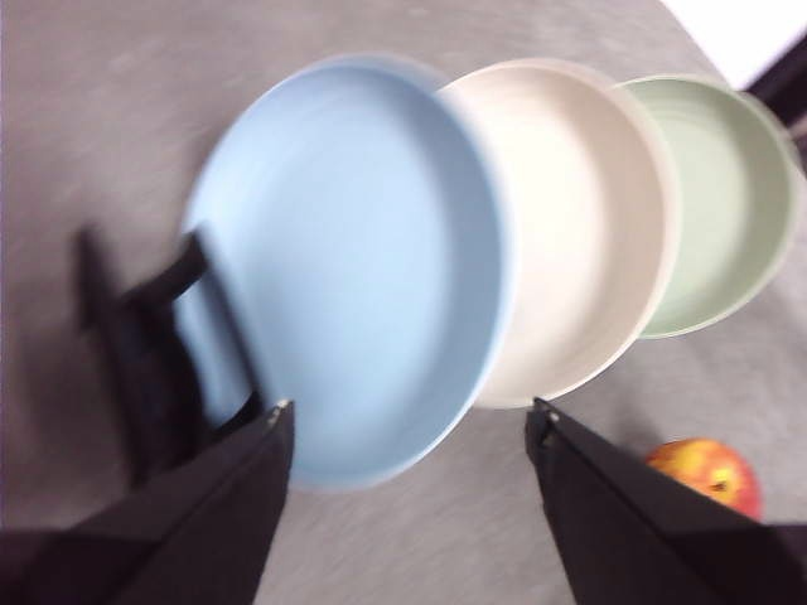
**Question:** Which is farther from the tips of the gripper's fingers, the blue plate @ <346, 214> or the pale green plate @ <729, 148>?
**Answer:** the pale green plate

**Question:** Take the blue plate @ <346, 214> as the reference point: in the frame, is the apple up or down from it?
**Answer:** down

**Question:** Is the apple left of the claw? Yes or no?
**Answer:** no

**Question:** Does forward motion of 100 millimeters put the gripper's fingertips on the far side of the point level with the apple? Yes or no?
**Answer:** no

